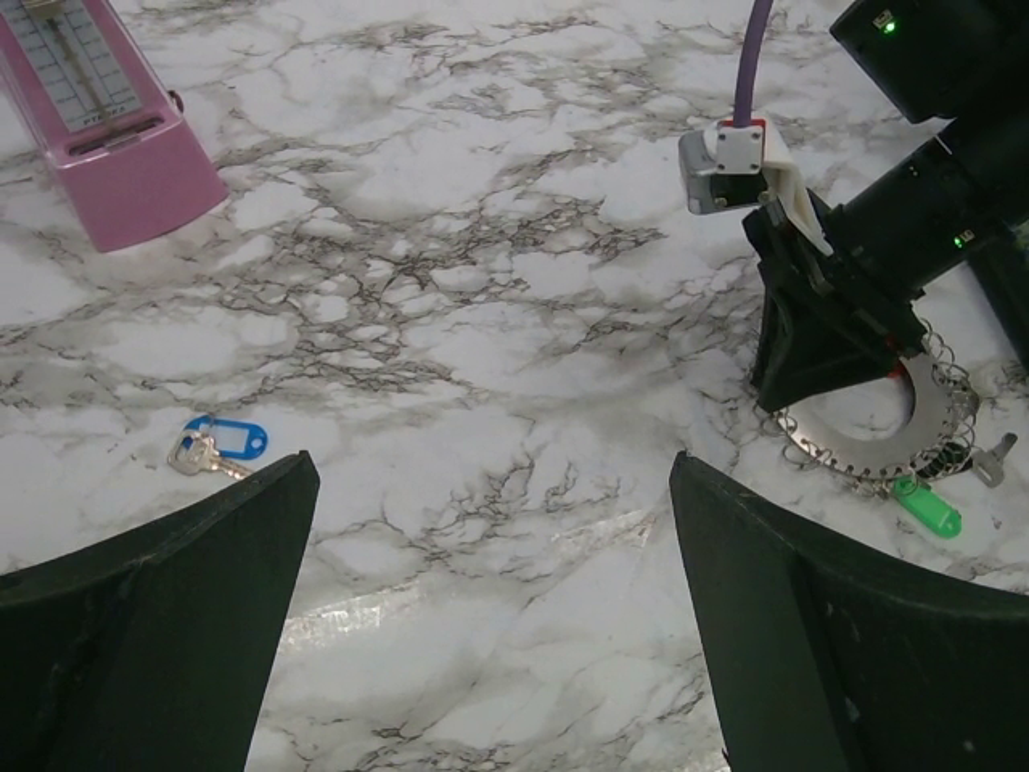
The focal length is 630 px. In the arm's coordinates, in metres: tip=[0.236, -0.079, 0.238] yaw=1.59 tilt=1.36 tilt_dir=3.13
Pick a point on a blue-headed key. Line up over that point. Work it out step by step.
Blue-headed key: pixel (224, 444)
Going straight down, the gripper lands at: (456, 614)
Error right in the image ≈ -0.141 m
Error up in the image ≈ 0.092 m
Image right, in the arm's axes = (cos(yaw), sin(yaw)) = (cos(1.59), sin(1.59)) = (-0.019, 1.000)
Image up, in the arm's axes = (-sin(yaw), cos(yaw)) = (-1.000, -0.019)
Move = error right · image right + error up · image up = -0.141 · (-0.019, 1.000) + 0.092 · (-1.000, -0.019) = (-0.089, -0.143) m
Goal = tip + move = (0.236, -0.079) + (-0.089, -0.143) = (0.147, -0.222) m
Length of the move = √((-0.089)² + (-0.143)²) = 0.168 m
Lined up before the move (within 0.02 m)? 0.168 ≥ 0.02, so no
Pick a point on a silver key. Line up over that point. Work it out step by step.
Silver key: pixel (992, 459)
Going straight down, the gripper lands at: (456, 614)
Error right in the image ≈ 0.370 m
Error up in the image ≈ 0.109 m
Image right, in the arm's axes = (cos(yaw), sin(yaw)) = (cos(1.59), sin(1.59)) = (-0.019, 1.000)
Image up, in the arm's axes = (-sin(yaw), cos(yaw)) = (-1.000, -0.019)
Move = error right · image right + error up · image up = 0.370 · (-0.019, 1.000) + 0.109 · (-1.000, -0.019) = (-0.116, 0.368) m
Goal = tip + move = (0.236, -0.079) + (-0.116, 0.368) = (0.120, 0.289) m
Length of the move = √((-0.116)² + 0.368²) = 0.386 m
Lined up before the move (within 0.02 m)? 0.386 ≥ 0.02, so no
